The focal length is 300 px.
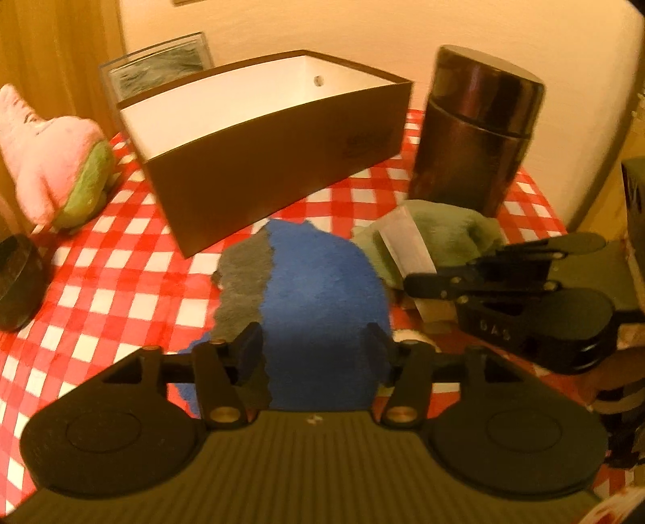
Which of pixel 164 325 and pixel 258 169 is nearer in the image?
pixel 164 325

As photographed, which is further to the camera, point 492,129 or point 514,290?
point 492,129

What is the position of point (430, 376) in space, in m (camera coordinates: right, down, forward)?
(0.034, 0.035, 0.077)

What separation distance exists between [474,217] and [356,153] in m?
0.194

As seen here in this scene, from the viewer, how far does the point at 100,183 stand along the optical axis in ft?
1.039

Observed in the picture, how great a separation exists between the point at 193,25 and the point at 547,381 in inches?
30.28

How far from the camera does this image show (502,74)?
0.537 ft

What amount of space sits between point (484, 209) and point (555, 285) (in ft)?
0.510

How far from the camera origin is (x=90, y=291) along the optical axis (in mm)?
256

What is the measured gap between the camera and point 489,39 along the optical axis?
1.333 feet

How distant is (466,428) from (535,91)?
0.253 meters

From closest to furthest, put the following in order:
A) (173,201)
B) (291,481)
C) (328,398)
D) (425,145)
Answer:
(291,481) < (328,398) < (173,201) < (425,145)

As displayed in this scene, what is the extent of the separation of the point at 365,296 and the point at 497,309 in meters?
0.090

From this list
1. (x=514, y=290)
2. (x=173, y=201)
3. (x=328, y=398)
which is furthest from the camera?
(x=173, y=201)

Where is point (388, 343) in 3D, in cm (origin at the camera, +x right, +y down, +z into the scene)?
(2.9, 3.4, 11.0)

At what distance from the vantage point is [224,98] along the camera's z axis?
0.428m

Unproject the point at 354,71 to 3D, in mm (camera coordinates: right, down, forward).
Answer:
(64, -283, 400)

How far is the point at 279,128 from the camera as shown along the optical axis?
257 mm

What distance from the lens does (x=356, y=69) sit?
1.297 ft

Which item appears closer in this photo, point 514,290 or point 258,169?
point 514,290

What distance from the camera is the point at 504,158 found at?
0.215m

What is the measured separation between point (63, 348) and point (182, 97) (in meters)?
0.376

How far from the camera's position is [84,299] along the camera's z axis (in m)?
0.249
